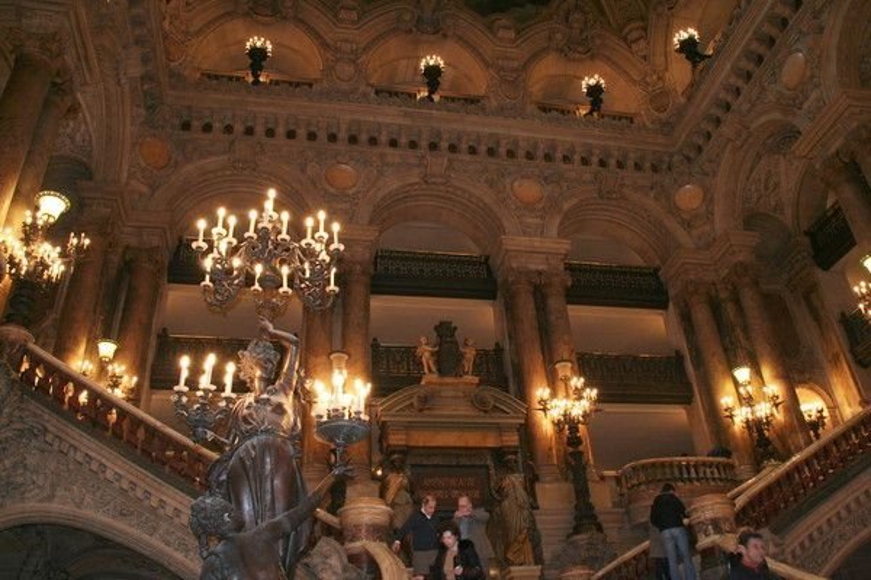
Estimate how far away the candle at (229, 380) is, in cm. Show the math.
Endpoints: (231, 361), (226, 394)
Actual size ≈ 24.1 cm
Size in pixels = √((231 - 226)² + (394 - 361)²) = 33 px
Focal length ≈ 740 px
Depth = focal length · actual size / size in pixels = 740 · 24.1 / 33 = 540.4 cm
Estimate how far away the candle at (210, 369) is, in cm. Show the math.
Endpoints: (212, 352), (204, 385)
Actual size ≈ 24.3 cm
Size in pixels = √((212 - 204)² + (385 - 352)²) = 34 px
Depth = focal length · actual size / size in pixels = 740 · 24.3 / 34 = 528.9 cm
